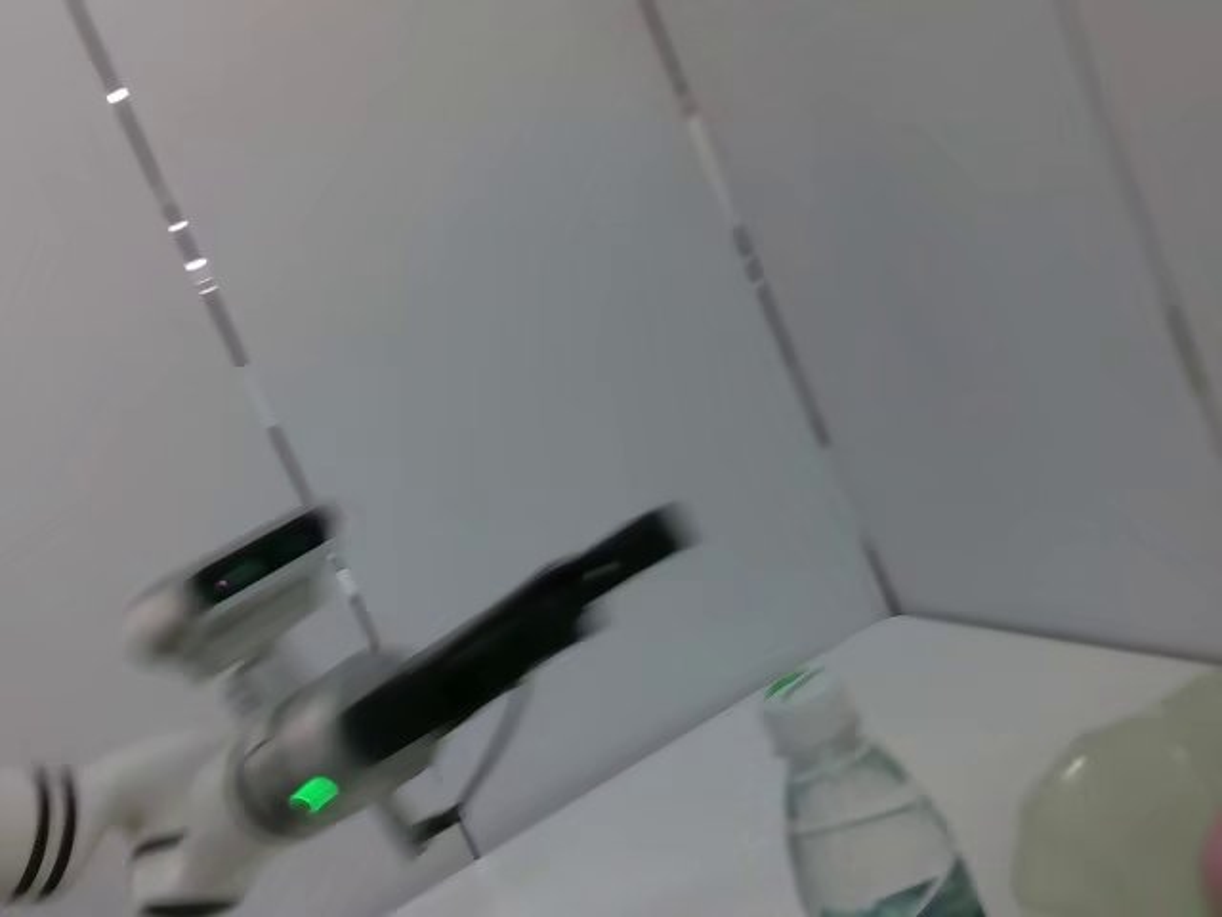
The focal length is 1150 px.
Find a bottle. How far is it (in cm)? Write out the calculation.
Position in the image: (860, 824)
Edge pixels: (786, 835), (917, 782)
Span in pixels = √((917 - 786)² + (835 - 782)²) = 141 px
Actual span ≈ 5.1 cm
Depth = focal length · actual span / span in pixels = 1150 · 5.1 / 141 = 41.6 cm
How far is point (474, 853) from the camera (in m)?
0.90
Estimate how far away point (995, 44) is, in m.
0.63
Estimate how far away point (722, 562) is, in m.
0.96
